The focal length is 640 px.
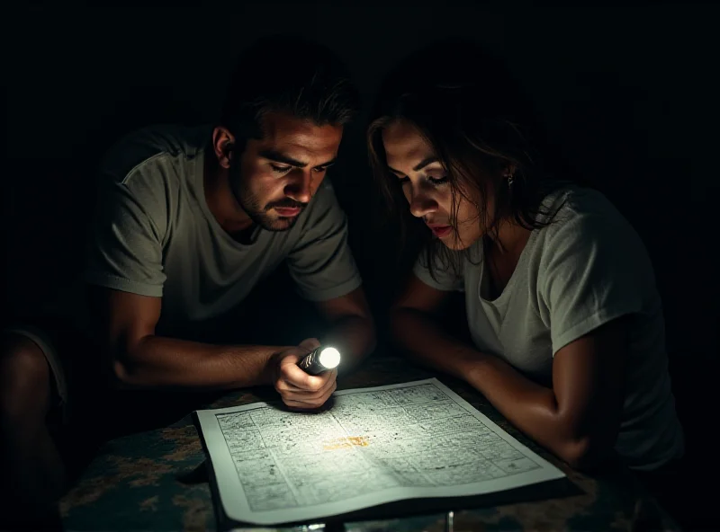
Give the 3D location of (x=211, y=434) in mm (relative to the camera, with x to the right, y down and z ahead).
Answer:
(-269, 306, 1153)

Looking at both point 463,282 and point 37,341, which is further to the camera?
point 463,282

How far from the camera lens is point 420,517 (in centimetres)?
92

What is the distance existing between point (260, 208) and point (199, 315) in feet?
1.26

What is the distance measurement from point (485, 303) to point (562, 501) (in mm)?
605

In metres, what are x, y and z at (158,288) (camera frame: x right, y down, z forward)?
(-0.47, 0.05, 1.50)

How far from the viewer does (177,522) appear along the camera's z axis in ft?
3.00

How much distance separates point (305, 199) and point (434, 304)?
1.47 ft

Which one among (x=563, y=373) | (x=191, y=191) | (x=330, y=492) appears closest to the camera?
(x=330, y=492)

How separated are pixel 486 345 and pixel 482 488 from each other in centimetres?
62

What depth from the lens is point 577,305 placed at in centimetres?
116

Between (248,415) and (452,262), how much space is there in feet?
2.18

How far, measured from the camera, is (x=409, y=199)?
1.42 meters

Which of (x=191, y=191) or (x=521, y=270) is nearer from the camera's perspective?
(x=521, y=270)

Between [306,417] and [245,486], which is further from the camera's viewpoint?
[306,417]

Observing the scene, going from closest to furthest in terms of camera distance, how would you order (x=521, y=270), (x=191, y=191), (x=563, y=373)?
(x=563, y=373), (x=521, y=270), (x=191, y=191)

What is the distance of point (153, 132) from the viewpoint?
166 centimetres

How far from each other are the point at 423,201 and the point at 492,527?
707mm

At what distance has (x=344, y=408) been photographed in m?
1.29

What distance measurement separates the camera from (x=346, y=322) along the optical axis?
1741 millimetres

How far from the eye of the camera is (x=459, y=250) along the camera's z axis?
1.57 metres

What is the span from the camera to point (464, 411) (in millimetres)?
1249

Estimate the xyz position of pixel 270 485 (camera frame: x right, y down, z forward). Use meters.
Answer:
(-0.14, 0.34, 0.97)
